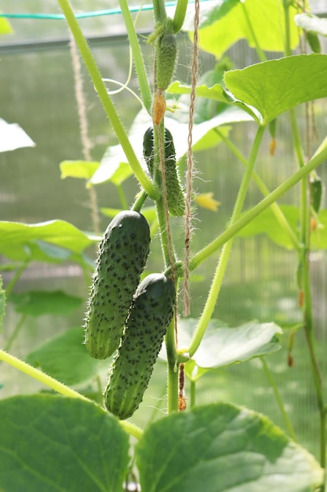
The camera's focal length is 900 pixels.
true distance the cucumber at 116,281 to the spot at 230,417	12.3 centimeters
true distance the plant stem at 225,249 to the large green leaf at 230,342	16.4 centimeters
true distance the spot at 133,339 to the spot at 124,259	5.4 centimeters
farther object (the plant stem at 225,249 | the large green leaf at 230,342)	the large green leaf
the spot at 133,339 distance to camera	60.3 centimeters
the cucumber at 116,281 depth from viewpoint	59.3 centimeters
